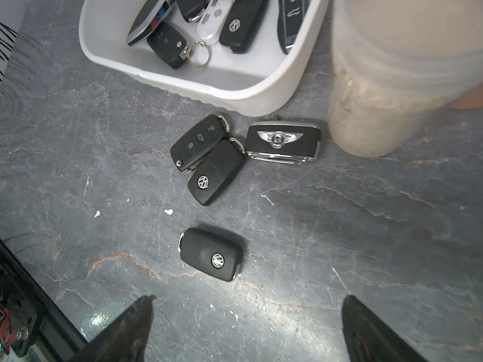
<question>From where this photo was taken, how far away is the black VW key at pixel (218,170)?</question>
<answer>20.1cm</answer>
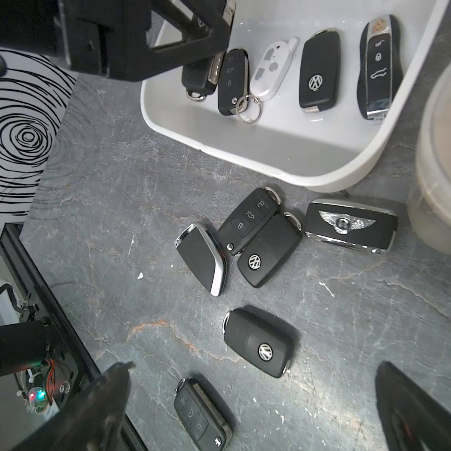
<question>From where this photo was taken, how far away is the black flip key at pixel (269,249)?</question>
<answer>22.3cm</answer>
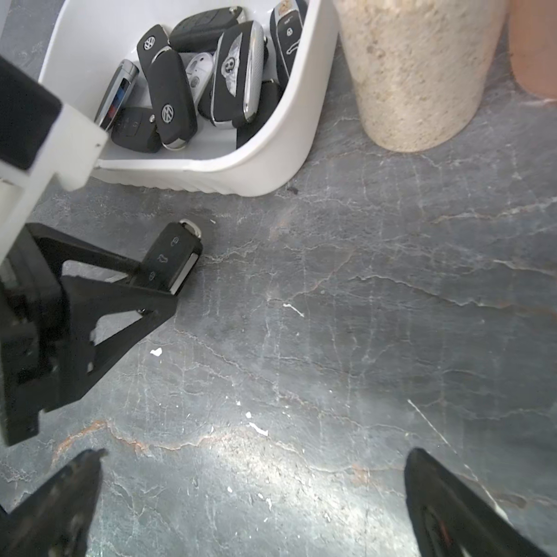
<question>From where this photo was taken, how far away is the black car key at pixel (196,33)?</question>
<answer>25.0cm</answer>
